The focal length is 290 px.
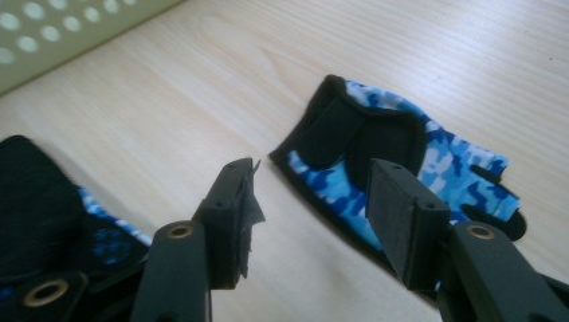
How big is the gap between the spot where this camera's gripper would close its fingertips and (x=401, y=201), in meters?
0.041

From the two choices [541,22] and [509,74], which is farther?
[541,22]

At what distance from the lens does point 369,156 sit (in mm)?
158

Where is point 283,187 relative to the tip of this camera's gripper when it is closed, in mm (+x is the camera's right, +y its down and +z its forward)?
(-9, 8, 45)

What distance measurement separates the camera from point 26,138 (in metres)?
0.160

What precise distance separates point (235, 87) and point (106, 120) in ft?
0.275

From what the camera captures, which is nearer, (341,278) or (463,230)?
(463,230)

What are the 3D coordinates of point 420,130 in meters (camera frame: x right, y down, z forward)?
(0.074, -0.016, 0.157)

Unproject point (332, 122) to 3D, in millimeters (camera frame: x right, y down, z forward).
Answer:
(26, -21, 159)

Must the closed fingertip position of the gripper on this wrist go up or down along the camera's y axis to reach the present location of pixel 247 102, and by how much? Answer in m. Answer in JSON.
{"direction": "up", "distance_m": 0.045}

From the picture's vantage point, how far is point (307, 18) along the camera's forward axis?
0.243 m

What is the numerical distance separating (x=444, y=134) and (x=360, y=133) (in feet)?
0.154

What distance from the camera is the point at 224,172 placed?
0.089 m

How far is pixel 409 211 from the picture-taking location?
0.073 m

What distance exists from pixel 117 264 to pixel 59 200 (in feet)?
0.156

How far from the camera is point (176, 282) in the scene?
5.3 cm

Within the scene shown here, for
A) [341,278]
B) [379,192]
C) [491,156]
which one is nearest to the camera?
[379,192]

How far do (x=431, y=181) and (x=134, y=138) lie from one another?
16.8cm

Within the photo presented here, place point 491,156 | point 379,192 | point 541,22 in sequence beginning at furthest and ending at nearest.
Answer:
1. point 541,22
2. point 491,156
3. point 379,192

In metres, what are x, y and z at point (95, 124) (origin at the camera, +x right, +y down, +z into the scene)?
(-0.118, -0.023, 0.181)

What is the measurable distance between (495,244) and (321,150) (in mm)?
97

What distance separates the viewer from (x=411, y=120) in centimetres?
15.9

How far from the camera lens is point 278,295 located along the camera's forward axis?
12.8 cm

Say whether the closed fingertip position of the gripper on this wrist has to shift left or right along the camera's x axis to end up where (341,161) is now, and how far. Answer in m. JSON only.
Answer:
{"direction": "right", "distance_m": 0.022}

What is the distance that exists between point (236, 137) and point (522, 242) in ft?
0.519

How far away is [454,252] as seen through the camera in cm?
6.5

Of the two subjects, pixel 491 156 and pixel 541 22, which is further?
pixel 541 22
